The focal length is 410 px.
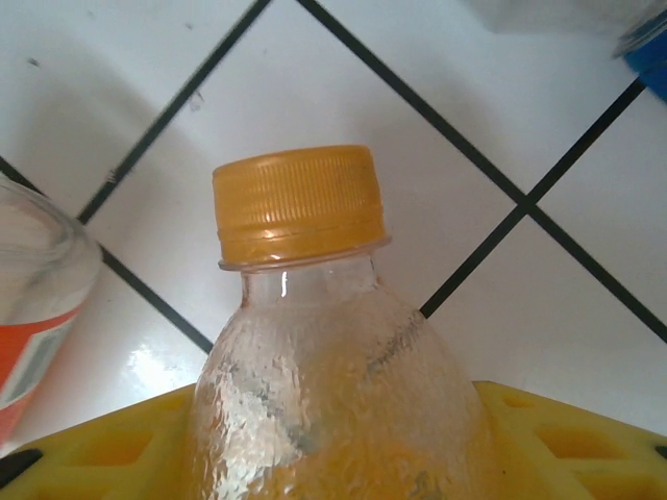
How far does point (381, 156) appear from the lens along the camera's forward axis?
125 mm

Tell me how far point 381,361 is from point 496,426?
26 millimetres

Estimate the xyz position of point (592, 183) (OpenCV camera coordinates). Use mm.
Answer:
(78, -21, 123)

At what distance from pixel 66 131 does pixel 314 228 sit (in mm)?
104

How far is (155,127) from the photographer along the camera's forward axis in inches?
4.96

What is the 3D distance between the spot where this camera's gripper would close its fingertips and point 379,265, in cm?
4.8

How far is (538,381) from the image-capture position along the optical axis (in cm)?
12.9

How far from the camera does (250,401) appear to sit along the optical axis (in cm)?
6.4

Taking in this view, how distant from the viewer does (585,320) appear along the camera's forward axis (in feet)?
0.417

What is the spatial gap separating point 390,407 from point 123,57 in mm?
127

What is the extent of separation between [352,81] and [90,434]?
109 mm

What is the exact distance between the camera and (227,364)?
0.233ft

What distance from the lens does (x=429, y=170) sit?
0.125 m

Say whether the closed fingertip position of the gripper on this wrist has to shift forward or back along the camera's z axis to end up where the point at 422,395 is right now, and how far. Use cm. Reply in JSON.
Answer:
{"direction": "back", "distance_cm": 2.8}

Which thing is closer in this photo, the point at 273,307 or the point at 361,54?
the point at 273,307

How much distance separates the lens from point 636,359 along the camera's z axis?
5.03 inches

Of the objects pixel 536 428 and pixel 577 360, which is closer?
pixel 536 428

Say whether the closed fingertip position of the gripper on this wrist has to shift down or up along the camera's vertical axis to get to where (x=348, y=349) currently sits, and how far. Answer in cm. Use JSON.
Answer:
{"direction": "up", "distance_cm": 1.9}

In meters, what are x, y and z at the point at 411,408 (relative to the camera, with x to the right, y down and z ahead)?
(0.012, 0.024, 0.063)

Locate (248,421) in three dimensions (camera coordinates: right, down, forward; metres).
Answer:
(-0.013, 0.025, 0.062)

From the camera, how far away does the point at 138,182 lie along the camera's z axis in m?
0.128

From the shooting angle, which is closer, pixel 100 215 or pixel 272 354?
pixel 272 354

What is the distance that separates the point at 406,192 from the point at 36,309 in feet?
0.326

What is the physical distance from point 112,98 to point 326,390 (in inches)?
4.54

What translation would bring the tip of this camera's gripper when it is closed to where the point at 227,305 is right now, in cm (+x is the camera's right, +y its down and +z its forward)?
(-3.5, -1.8, 3.7)
